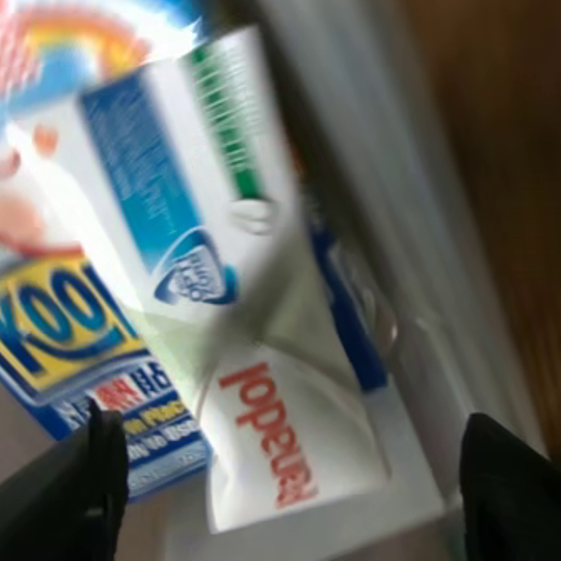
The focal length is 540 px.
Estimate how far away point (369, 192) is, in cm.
18.5
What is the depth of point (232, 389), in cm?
15.1
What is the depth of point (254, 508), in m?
0.157
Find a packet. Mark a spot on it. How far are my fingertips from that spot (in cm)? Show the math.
Where the fingertips would meet: pixel (292, 457), depth ~ 9.5 cm
Packet: pixel (156, 184), depth ~ 13.9 cm
Ahead = object depth - fingertip depth = 13.9 - 9.5 = 4.4 cm
Right of the fingertips ~ -3.5 cm
Down from the fingertips ~ -5.4 cm
Distance = sqrt(ahead**2 + right**2 + down**2) = sqrt(4.4**2 + (-3.5)**2 + (-5.4)**2) = 7.8 cm
